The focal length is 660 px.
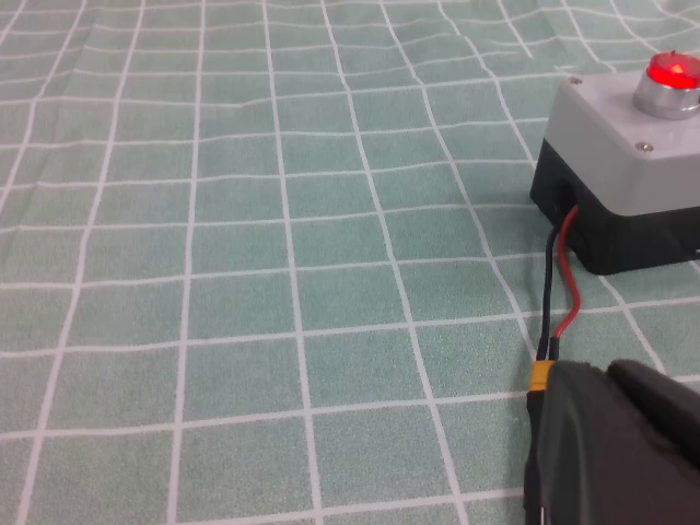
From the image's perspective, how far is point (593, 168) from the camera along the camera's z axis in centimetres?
29.5

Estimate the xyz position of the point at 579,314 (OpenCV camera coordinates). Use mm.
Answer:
(104, 19, 293)

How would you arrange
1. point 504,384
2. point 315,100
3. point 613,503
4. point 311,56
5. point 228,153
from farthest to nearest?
point 311,56 → point 315,100 → point 228,153 → point 504,384 → point 613,503

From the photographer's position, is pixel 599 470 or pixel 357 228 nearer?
pixel 599 470

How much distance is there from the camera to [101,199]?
35.0 centimetres

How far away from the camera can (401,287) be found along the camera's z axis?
305 mm

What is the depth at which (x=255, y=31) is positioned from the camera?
509 millimetres

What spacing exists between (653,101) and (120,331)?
249mm

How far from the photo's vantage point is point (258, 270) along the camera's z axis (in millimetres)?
312

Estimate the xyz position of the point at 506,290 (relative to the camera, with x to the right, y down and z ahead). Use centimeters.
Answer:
(7.5, 0.9, 30.4)

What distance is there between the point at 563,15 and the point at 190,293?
40.3cm

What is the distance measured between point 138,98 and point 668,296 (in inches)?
12.93

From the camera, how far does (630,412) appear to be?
0.096 metres

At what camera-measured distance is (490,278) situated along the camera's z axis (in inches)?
12.20

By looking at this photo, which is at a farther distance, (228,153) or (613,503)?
(228,153)

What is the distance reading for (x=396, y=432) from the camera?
0.248 meters

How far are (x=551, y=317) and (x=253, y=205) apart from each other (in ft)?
0.525

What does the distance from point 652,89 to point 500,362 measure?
0.135m

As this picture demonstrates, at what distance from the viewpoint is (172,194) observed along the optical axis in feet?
1.162

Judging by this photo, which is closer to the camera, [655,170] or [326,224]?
[655,170]

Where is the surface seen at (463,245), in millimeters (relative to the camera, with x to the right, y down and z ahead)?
(59, -12, 327)

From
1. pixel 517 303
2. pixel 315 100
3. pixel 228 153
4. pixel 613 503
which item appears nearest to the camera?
pixel 613 503

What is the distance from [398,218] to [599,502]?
272 mm
